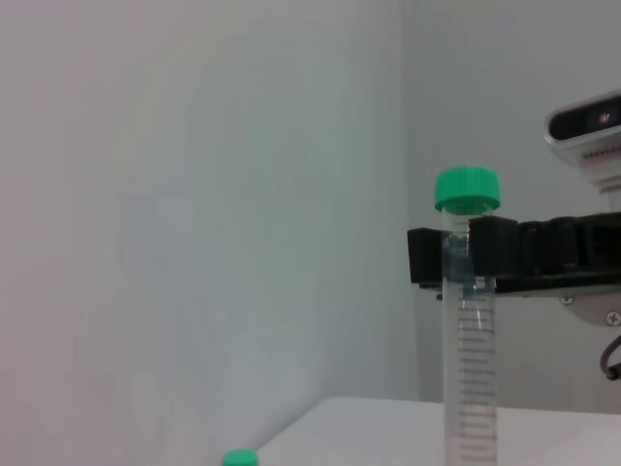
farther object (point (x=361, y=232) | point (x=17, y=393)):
Point (x=361, y=232).
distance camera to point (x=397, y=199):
97 centimeters.
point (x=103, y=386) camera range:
47 centimeters.
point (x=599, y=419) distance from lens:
63 centimeters.
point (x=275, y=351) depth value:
67 centimeters.
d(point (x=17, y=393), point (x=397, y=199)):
68 centimeters.
